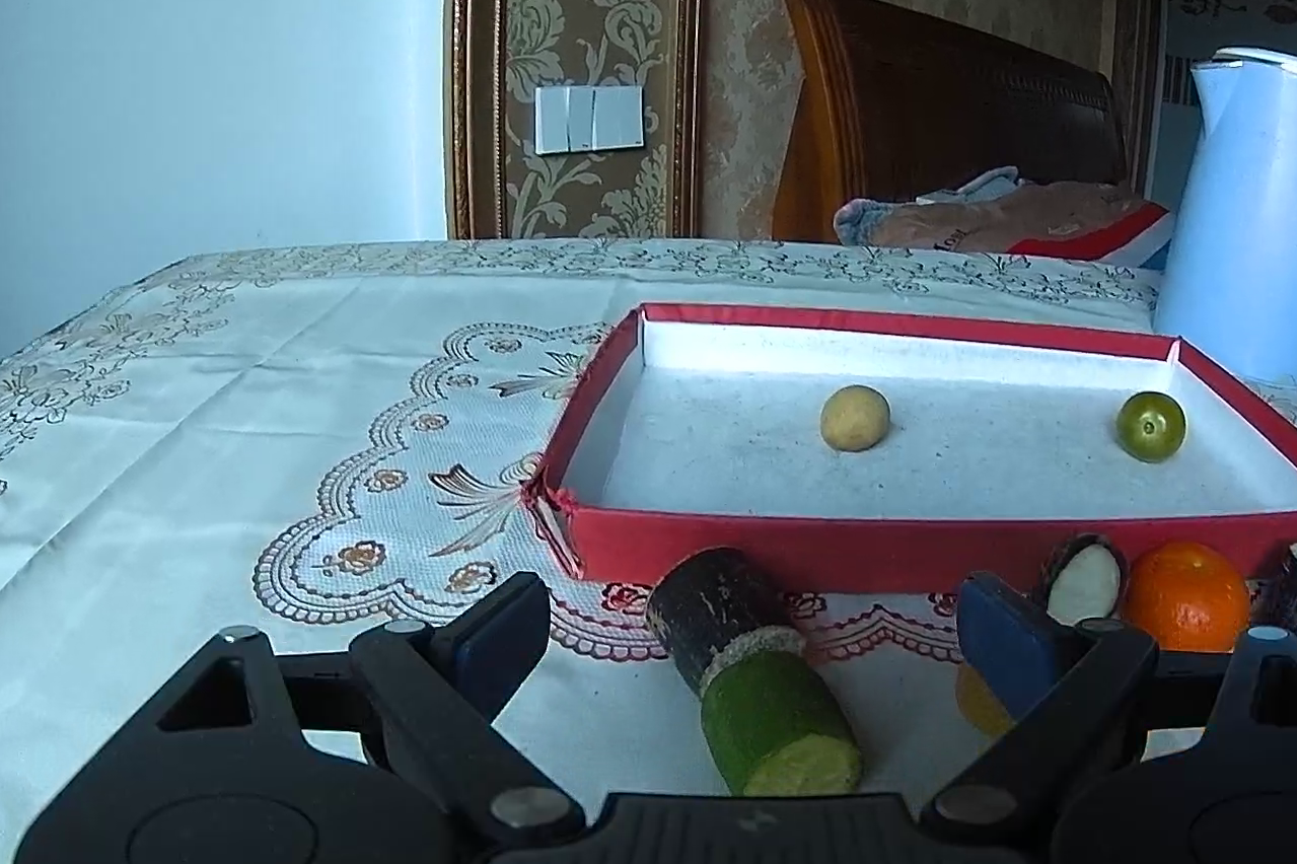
Of the two, the tan round fruit @ (855, 419) and the kettle, which is closest to the camera?
Answer: tan round fruit
Estimate the real-world distance between the tan round fruit @ (855, 419) and the kettle @ (1261, 273). (in mm)
Answer: 343
For my lab report, what is the width of the tan round fruit @ (855, 419)? (in mm)
Answer: 30
